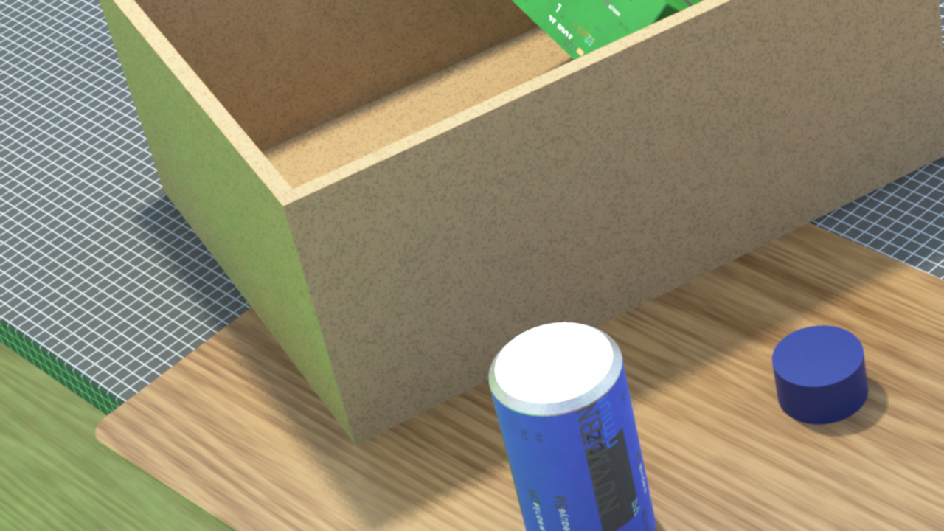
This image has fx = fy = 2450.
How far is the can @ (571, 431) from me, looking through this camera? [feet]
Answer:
3.8 ft.
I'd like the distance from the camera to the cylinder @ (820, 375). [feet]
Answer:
4.2 ft.
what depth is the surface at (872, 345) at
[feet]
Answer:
4.4 ft.
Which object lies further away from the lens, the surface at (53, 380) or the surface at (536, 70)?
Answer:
The surface at (53, 380).
